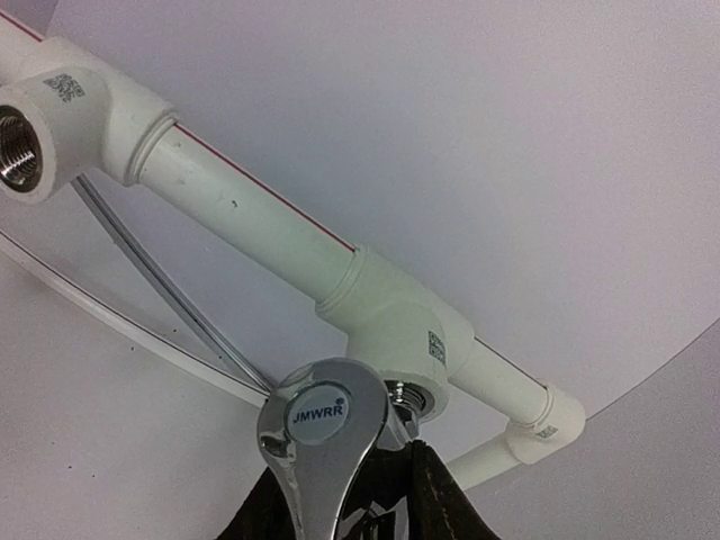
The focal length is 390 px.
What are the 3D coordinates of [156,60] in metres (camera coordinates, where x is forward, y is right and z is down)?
(0.468, -0.289, -0.313)

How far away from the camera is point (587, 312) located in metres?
0.397

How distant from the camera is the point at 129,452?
363 millimetres

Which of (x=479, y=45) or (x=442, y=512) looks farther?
(x=479, y=45)

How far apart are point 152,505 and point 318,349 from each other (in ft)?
1.011

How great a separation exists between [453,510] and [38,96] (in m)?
0.147

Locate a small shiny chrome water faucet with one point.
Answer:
(321, 428)

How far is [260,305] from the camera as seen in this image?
548 mm

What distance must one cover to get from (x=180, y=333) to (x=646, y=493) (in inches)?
24.55

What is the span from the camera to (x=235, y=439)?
0.470m

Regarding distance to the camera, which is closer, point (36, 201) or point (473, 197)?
point (36, 201)

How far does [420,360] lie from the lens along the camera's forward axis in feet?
0.425

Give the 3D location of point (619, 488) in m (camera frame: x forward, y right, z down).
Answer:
(0.308, 0.293, 0.239)

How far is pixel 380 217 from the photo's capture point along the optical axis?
0.446m

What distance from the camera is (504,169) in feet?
1.250

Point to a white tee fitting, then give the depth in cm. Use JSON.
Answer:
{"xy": [394, 332], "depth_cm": 13.7}

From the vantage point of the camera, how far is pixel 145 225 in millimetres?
571

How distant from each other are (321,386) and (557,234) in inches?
15.09

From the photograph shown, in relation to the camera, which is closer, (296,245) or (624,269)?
(296,245)
